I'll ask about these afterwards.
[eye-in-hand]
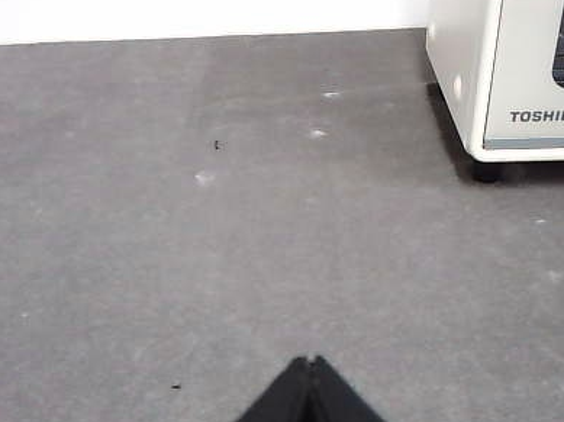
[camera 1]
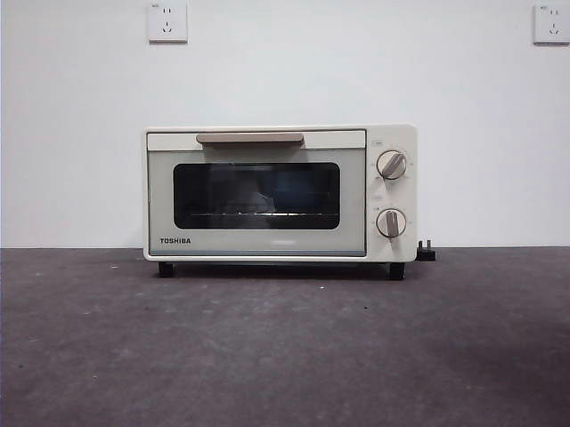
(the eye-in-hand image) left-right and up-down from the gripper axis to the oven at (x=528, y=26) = Right by 11.6 centimetres / up by 5.7 centimetres.
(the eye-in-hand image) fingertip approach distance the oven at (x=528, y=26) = 26.6 centimetres.
